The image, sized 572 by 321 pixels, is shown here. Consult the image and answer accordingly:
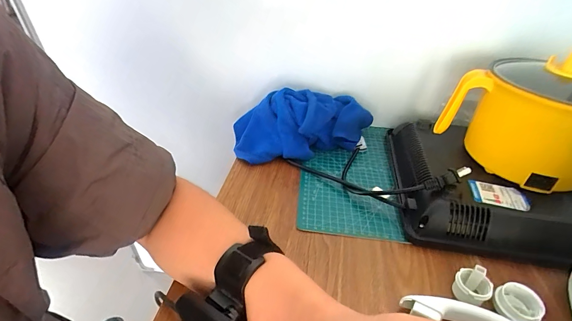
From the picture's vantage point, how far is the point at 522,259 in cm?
37.8

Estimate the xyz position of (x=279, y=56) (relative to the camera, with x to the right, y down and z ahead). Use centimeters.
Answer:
(-1.0, -16.8, 50.9)

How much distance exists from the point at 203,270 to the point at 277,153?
265 mm

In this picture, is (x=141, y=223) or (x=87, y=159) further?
(x=141, y=223)

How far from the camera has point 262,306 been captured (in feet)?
0.791

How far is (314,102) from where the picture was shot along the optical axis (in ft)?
1.727

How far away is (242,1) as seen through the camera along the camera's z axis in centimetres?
40.3

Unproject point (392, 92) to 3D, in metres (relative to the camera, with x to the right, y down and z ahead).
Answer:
(0.179, -0.115, 0.531)

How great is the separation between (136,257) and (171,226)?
95.0cm

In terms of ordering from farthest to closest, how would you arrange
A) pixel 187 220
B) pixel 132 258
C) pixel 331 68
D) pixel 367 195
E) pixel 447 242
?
1. pixel 132 258
2. pixel 331 68
3. pixel 367 195
4. pixel 447 242
5. pixel 187 220

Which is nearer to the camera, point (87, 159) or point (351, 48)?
point (87, 159)

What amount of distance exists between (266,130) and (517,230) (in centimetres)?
37.3

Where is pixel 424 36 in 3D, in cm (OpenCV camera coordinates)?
(15.5, -13.9, 35.5)

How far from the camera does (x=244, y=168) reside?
50.2cm

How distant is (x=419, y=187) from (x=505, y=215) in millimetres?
103

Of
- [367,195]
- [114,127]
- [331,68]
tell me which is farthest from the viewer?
[331,68]

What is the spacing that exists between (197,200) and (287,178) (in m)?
0.176

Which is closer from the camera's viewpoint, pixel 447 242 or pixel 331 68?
pixel 447 242

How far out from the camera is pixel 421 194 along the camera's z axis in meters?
0.413

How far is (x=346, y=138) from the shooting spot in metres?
0.533

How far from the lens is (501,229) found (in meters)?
0.384

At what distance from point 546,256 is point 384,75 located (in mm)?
308

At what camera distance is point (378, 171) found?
515mm
